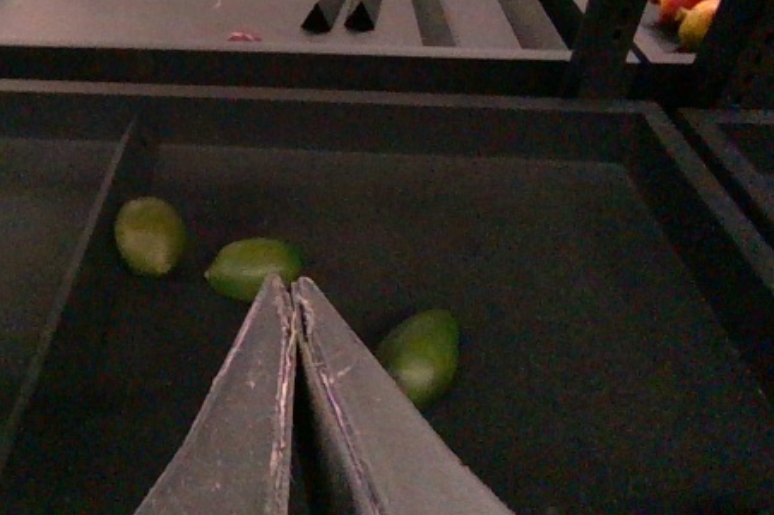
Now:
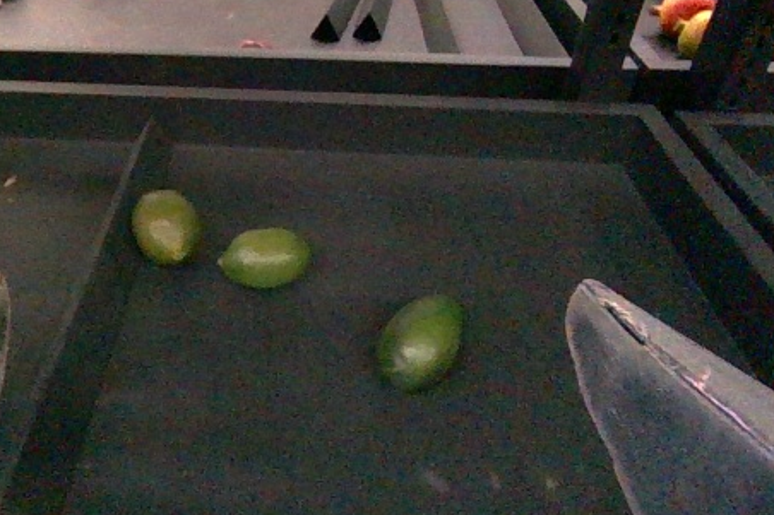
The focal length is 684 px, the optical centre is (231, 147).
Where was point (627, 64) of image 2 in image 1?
[630, 58]
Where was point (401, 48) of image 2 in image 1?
[395, 40]
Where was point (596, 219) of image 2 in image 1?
[597, 223]
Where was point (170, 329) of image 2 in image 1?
[154, 347]
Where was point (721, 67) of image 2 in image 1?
[728, 62]
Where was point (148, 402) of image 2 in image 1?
[131, 428]
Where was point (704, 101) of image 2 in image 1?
[708, 98]
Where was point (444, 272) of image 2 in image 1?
[440, 283]
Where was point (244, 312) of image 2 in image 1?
[231, 328]
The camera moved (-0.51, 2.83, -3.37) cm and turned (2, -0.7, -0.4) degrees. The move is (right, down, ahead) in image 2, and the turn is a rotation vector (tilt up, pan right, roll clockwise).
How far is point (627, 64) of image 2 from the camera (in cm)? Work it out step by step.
Same point in image 1: (630, 58)
Lens distortion: small
Without the rotation = (630, 58) rotated by (-2, 0.7, 0.4) degrees = (640, 84)
Shift in y = 84 − 64 = 20 px
Pixels from centre = 84 − 147 = -63 px
Depth = (focal length × move down − pixels from centre × move ahead) / shift = (684 × 2.83 − (-63) × (-3.37)) / 20 = (1935.72 − 212.31) / 20 = 1723.41 / 20 = 86.2 cm
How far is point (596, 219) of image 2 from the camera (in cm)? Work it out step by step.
Same point in image 1: (597, 223)
Lens distortion: small
Without the rotation = (597, 223) rotated by (-2, 0.7, 0.4) degrees = (609, 250)
Shift in y = 250 − 219 = 31 px
Pixels from centre = 250 − 147 = 103 px
Depth = (focal length × move down − pixels from centre × move ahead) / shift = (684 × 2.83 − 103 × (-3.37)) / 31 = (1935.72 − (-347.11)) / 31 = 2282.83 / 31 = 73.6 cm
